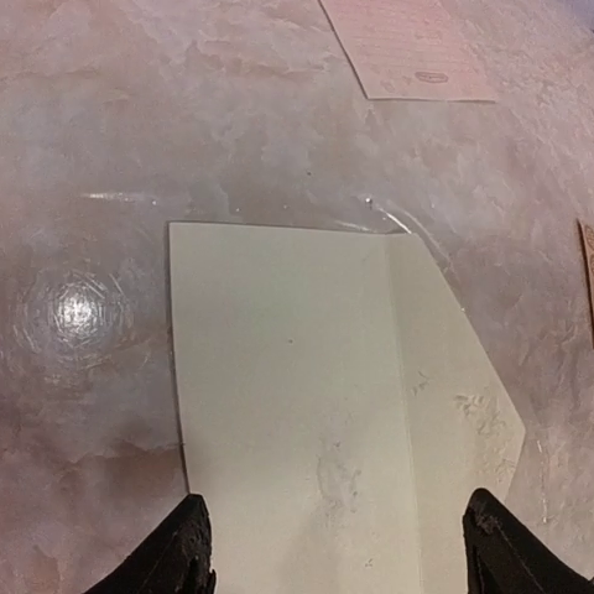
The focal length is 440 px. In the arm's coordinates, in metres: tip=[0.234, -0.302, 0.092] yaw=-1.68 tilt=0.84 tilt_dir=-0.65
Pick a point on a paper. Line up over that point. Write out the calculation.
Paper: at (348, 413)
Where the gripper would land: (232, 467)
Offset right in the picture: about 0.055 m
Offset up in the picture: about 0.021 m
Picture right, in the arm's axes = (cos(yaw), sin(yaw)) = (cos(-1.68), sin(-1.68)) = (-0.109, -0.994)
Picture up, in the arm's axes = (-sin(yaw), cos(yaw)) = (0.994, -0.109)
Move = offset right * picture right + offset up * picture up = 0.055 * (-0.109, -0.994) + 0.021 * (0.994, -0.109) = (0.015, -0.057) m
Goal = tip + move = (0.234, -0.302) + (0.015, -0.057) = (0.249, -0.359) m
Distance to move = sqrt(0.015^2 + (-0.057)^2) = 0.059 m
Lined up already (within 0.02 m)? 0.059 >= 0.02, so no
